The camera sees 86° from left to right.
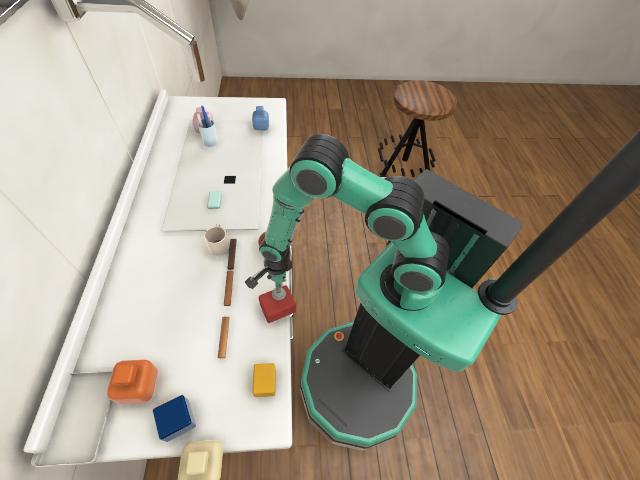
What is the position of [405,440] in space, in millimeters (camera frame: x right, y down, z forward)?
(423, 993, 1689)

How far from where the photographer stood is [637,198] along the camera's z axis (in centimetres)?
284.8

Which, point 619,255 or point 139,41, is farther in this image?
point 619,255

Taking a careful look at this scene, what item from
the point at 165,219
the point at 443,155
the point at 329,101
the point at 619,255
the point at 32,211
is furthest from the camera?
the point at 329,101

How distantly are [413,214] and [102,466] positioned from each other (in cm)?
140.9

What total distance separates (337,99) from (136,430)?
328.5 centimetres

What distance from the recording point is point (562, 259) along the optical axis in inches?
95.25

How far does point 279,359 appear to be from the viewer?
40.43 inches

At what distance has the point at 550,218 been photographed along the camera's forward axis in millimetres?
2652

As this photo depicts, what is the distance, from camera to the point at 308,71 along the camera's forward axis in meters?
3.627

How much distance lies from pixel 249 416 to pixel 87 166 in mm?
971

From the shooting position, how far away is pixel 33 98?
36.13 inches

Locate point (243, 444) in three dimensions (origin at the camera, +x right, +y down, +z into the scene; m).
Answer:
(-0.200, 0.535, 0.891)

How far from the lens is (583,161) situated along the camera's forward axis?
3102mm

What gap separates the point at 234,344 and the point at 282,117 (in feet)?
3.907

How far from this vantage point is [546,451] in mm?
1697

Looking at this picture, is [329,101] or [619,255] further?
[329,101]

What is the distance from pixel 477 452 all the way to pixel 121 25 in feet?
8.286

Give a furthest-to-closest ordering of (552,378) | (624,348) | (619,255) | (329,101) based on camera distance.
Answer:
(329,101) → (619,255) → (624,348) → (552,378)

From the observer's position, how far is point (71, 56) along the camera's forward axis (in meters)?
1.084

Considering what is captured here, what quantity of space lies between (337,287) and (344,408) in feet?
2.593

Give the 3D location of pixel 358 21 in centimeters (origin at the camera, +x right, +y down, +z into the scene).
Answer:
(36.9, -209.6, 327.1)

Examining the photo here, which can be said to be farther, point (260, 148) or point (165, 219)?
point (260, 148)
